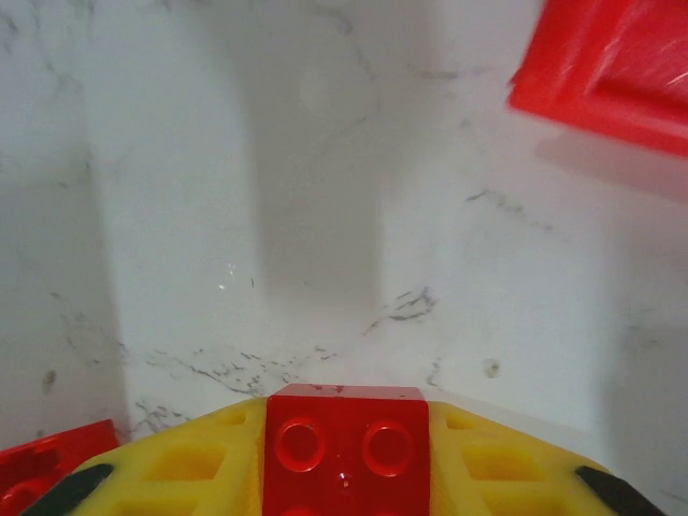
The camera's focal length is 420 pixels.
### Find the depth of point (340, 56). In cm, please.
13.5 centimetres, roughly.

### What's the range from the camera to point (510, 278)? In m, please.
It's about 0.116 metres away.

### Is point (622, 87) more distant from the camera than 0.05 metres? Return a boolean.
True

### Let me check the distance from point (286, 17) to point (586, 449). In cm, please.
Estimated: 15.6 centimetres.

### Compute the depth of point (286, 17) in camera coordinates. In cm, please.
I'd estimate 14.1 centimetres.

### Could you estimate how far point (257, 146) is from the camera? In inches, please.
The depth is 5.3 inches.

